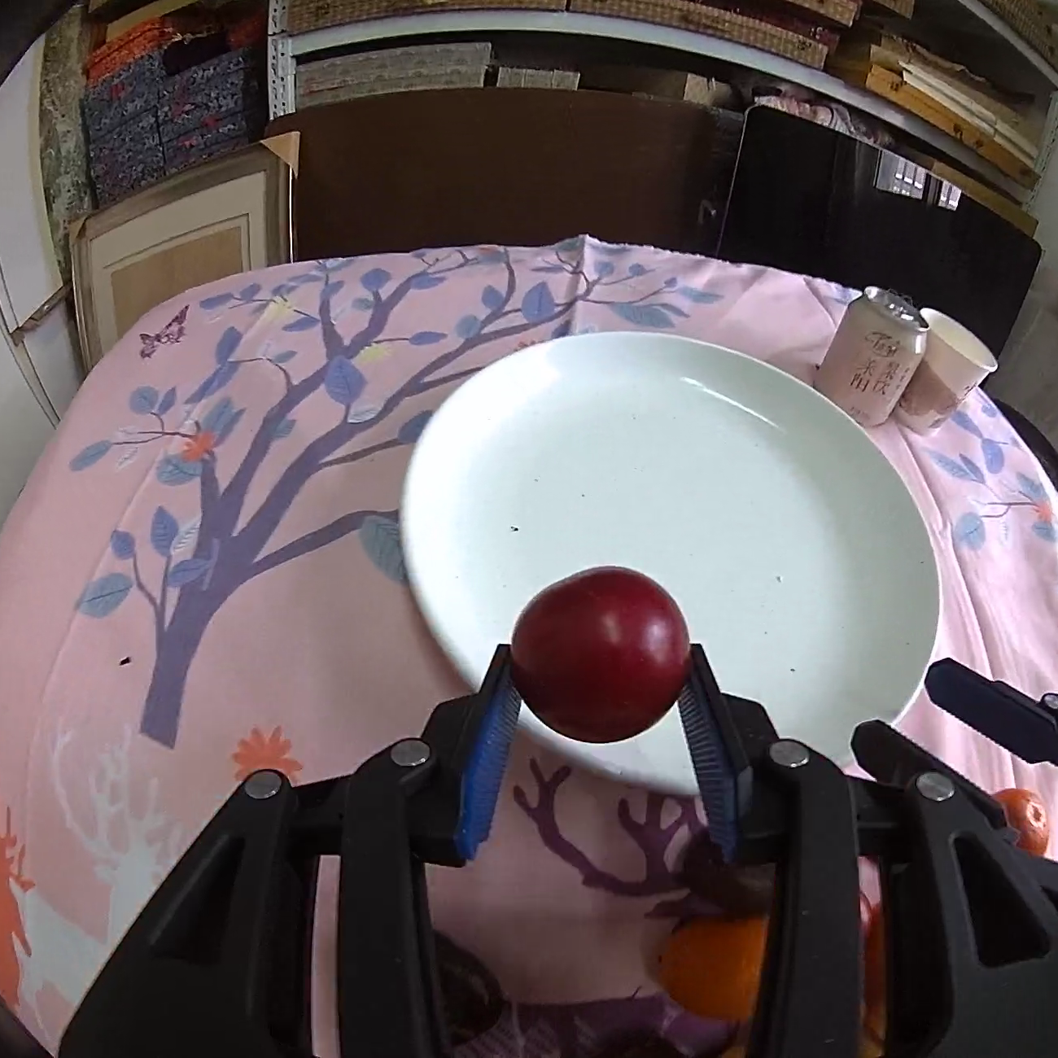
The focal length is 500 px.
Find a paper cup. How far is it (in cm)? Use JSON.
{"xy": [959, 361], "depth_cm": 26.9}
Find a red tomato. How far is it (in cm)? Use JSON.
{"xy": [602, 640], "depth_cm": 9.5}
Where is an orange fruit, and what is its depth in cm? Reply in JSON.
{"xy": [710, 960], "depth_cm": 10.3}
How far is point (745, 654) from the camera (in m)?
0.199
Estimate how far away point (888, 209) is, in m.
1.436
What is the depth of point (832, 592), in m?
0.224
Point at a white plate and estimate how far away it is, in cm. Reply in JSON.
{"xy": [684, 461], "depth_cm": 26.3}
